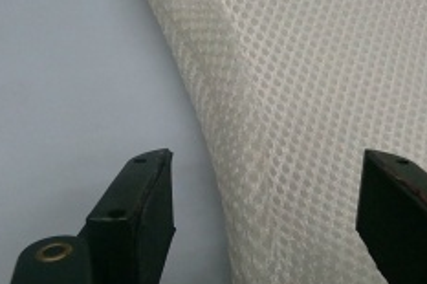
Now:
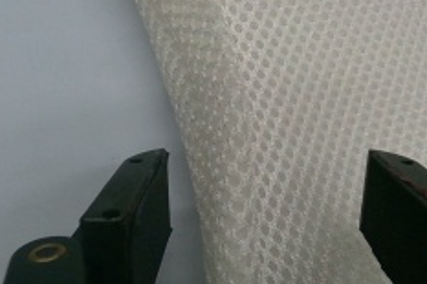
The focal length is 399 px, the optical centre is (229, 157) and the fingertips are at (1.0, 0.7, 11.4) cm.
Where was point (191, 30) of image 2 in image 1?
[207, 41]
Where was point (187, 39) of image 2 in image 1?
[204, 49]
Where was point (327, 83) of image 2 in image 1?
[324, 83]
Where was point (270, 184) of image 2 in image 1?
[284, 184]
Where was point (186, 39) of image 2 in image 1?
[203, 49]
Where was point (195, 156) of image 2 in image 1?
[218, 161]
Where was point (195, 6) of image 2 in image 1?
[210, 22]
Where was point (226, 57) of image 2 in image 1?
[238, 61]
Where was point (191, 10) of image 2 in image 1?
[207, 25]
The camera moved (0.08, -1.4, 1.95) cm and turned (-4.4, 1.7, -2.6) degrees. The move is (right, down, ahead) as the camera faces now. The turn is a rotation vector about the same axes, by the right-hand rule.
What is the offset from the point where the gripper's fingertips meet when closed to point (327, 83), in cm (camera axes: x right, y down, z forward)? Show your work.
In image 1: (324, 83)
Lens distortion: small
Corrected for the turn = (324, 83) rotated by (4.4, -1.7, 2.6) degrees = (317, 56)
Shift in y = 56 - 83 = -27 px
Pixels from centre = 56 - 157 = -101 px
Depth = (focal length · move down - pixels from centre · move ahead) / shift = (399 · (-1.4) - (-101) · 1.95) / (-27) = (-558.6 - (-196.95)) / (-27) = -361.65 / (-27) = 13.4 cm
Right of the camera = (x - centre x) · depth / focal length = (327 - 229) · 13.4 / 399 = 3.3 cm
Down from the camera = (y - centre y) · depth / focal length = (83 - 157) · 13.4 / 399 = -2.5 cm
Offset = (right, down, depth) - fingertips = (3.3, -2.5, 13.4) - (1.0, 0.7, 11.4) = (2.3, -3.2, 2.0) cm
Would closing now pinch that exact spot? no
